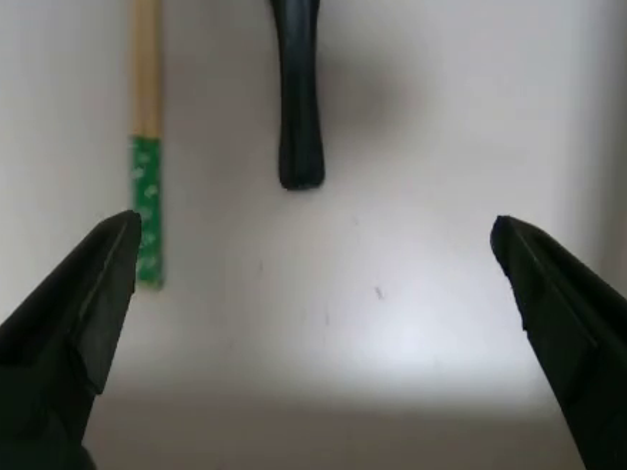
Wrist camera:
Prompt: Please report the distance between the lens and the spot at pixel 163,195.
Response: Estimated at 23.4 centimeters.

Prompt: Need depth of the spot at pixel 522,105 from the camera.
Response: That's 23.6 centimeters.

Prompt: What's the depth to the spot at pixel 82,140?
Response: About 23.0 centimeters.

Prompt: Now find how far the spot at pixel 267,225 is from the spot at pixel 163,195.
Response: Straight line: 5.6 centimeters.

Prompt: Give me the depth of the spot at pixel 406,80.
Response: 23.0 centimeters or so.

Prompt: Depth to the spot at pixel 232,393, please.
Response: Around 25.9 centimeters.

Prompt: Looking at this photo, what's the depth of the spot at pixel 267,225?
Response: 24.5 centimeters, roughly.

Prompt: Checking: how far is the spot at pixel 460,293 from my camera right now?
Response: 25.5 centimeters from the camera.

